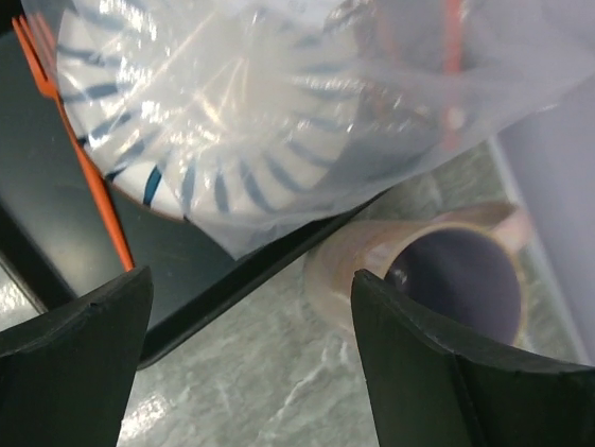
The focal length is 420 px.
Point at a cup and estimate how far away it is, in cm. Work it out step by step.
Pixel: (454, 261)
Edges: (304, 272), (522, 272)
Span in pixels = 522 - 304 = 218 px
Real span ≈ 13.3 cm
Distance = focal length × real span / span in pixels = 420 × 13.3 / 218 = 25.6 cm
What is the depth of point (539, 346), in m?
0.35
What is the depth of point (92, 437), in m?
0.10
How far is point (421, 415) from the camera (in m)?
0.08
